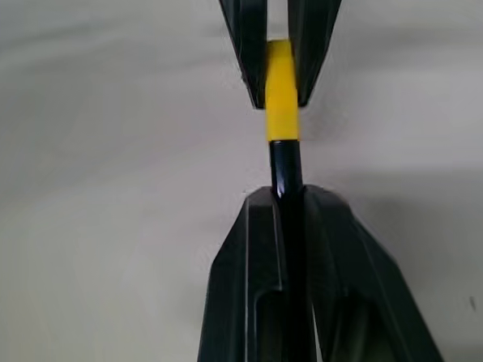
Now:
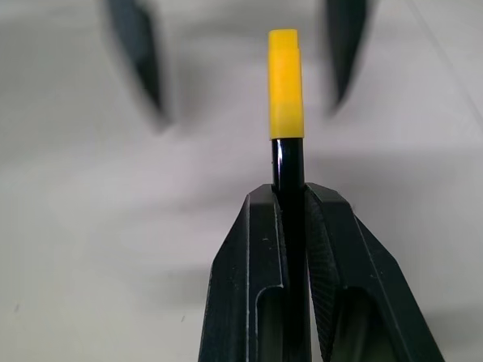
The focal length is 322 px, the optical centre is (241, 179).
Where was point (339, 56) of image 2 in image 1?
moved
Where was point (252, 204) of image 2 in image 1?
on the gripper
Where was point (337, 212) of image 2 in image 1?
on the gripper
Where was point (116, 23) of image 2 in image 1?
moved
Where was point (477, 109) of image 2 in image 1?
out of view
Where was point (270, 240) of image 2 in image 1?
on the gripper
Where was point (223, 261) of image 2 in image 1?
on the gripper
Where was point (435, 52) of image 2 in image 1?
out of view
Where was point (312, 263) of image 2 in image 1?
on the gripper
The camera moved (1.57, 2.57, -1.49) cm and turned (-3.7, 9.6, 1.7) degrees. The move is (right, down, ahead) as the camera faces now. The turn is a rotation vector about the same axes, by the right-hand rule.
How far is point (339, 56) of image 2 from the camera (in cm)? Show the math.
In image 1: it moved, so can't triangulate
Depth by eye ≈ 13.7 cm
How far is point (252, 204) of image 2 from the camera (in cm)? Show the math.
In image 1: it moves with the camera, so can't triangulate
Depth by eye ≈ 7.9 cm
